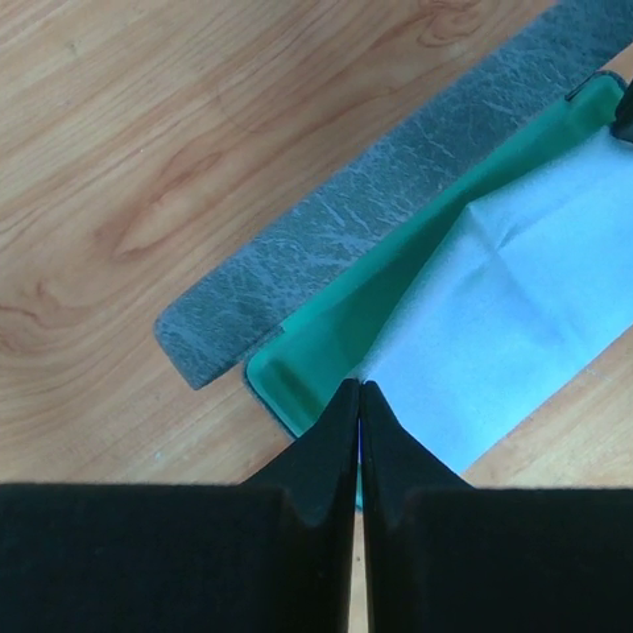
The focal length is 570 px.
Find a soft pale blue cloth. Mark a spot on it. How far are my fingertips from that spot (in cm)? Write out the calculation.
Where the fingertips would meet: pixel (356, 393), depth ~ 14.9 cm
Soft pale blue cloth: pixel (565, 253), depth ~ 17.3 cm
Forward = object depth - fingertip depth = 17.3 - 14.9 = 2.4 cm
Right of the fingertips ~ 6.3 cm
Down from the fingertips ~ -3.9 cm
Distance = sqrt(forward**2 + right**2 + down**2) = sqrt(2.4**2 + 6.3**2 + (-3.9)**2) = 7.8 cm
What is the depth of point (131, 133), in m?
0.185
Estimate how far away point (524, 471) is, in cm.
20.9
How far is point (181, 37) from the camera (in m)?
0.186
